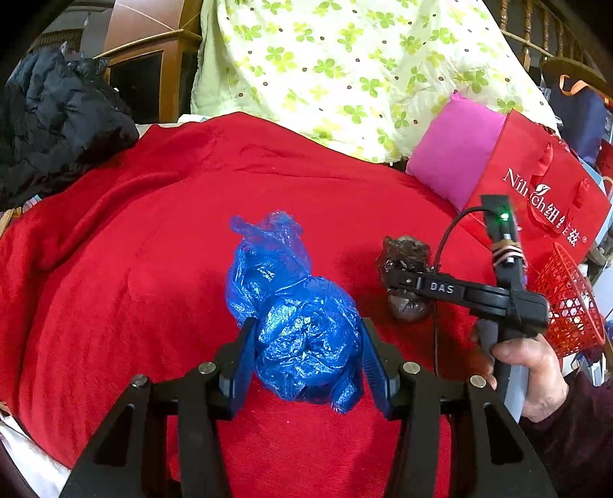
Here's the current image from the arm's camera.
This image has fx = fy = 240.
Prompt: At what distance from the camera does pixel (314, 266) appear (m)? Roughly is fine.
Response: 0.30 m

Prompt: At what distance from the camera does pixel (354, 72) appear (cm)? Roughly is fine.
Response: 72 cm

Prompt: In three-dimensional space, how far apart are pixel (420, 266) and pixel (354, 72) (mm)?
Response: 927 mm

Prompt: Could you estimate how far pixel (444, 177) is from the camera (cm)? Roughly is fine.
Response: 57 cm

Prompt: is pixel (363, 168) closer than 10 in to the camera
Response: No

